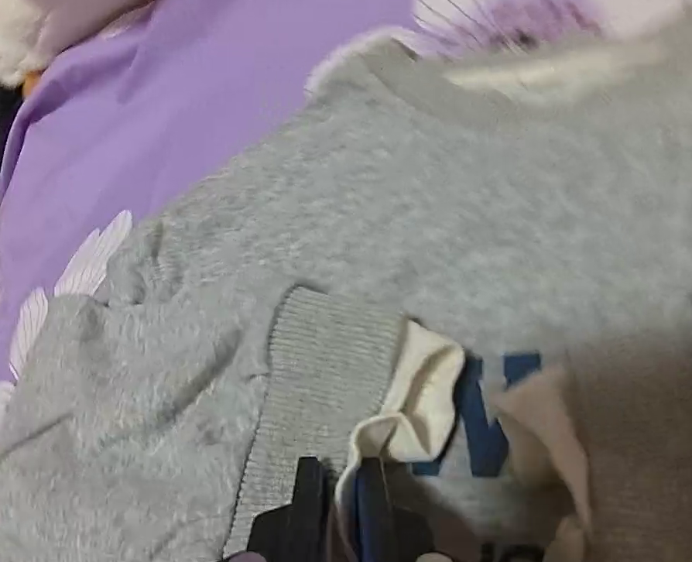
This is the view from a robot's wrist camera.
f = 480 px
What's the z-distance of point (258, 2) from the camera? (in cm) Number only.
31.6
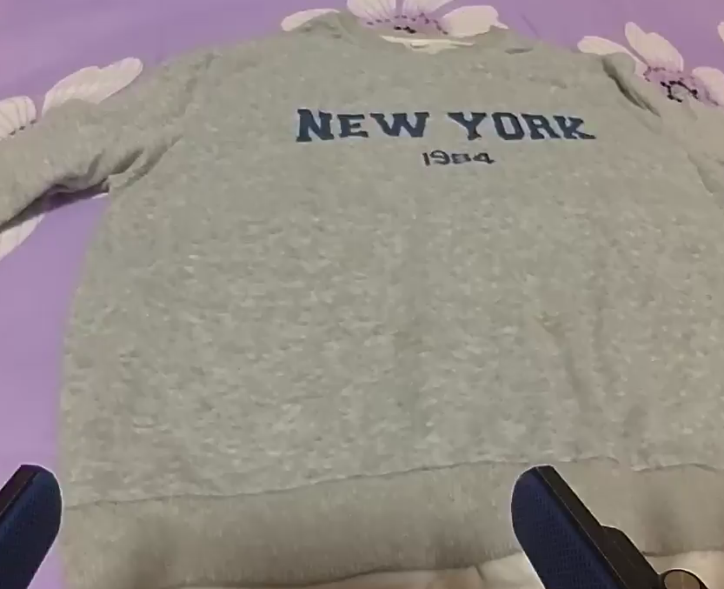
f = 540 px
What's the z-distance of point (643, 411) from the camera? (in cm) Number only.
23.0
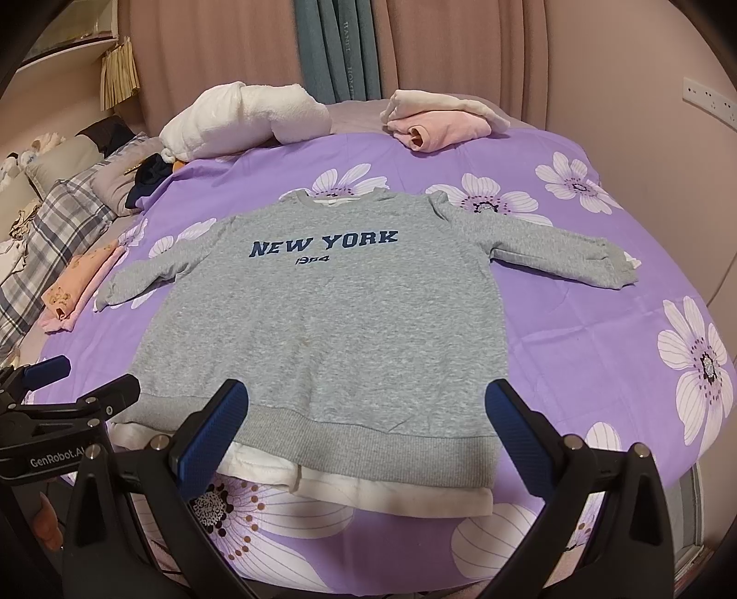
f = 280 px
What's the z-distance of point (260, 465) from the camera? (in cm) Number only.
16.7
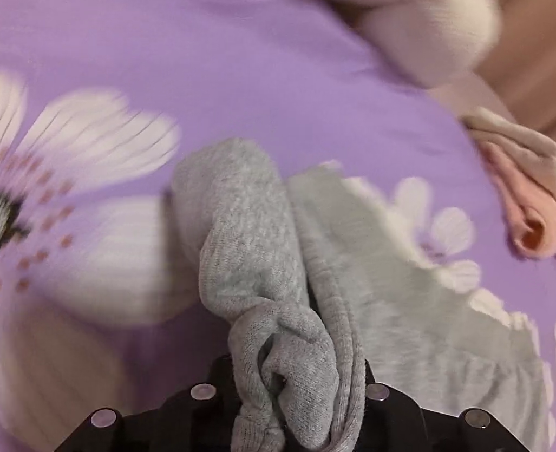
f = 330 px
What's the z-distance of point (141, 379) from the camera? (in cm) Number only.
12.7
